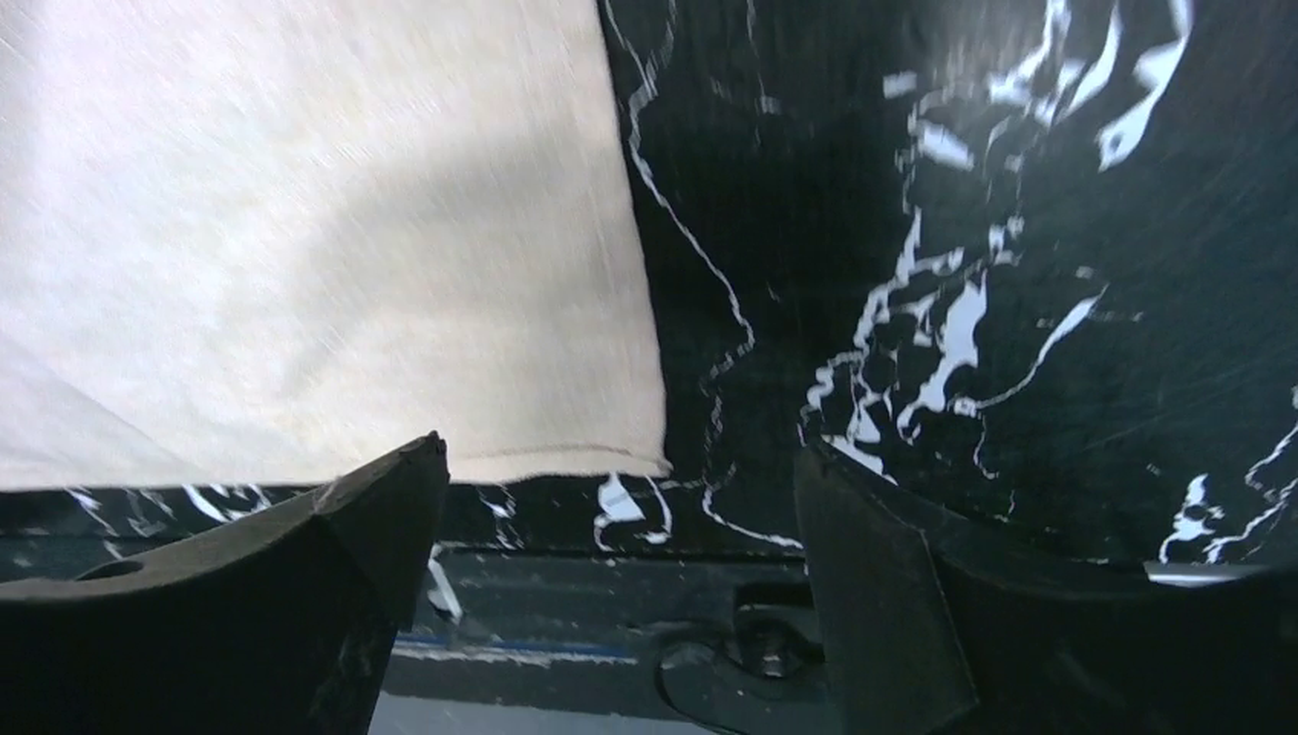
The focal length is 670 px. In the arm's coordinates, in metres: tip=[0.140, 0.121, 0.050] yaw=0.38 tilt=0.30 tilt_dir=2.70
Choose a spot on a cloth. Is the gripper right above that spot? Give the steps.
Cloth: pixel (322, 261)
Where the gripper would land: (650, 348)
Error right in the image ≈ -0.092 m
Error up in the image ≈ 0.018 m
Image right, in the arm's axes = (cos(yaw), sin(yaw)) = (cos(0.38), sin(0.38)) = (0.929, 0.371)
Image up, in the arm's axes = (-sin(yaw), cos(yaw)) = (-0.371, 0.929)
Move = error right * image right + error up * image up = -0.092 * (0.929, 0.371) + 0.018 * (-0.371, 0.929) = (-0.092, -0.017) m
Goal = tip + move = (0.140, 0.121) + (-0.092, -0.017) = (0.048, 0.104) m
Distance to move = sqrt((-0.092)^2 + (-0.017)^2) = 0.094 m
Lined up (within 0.02 m)? 0.094 >= 0.02, so no
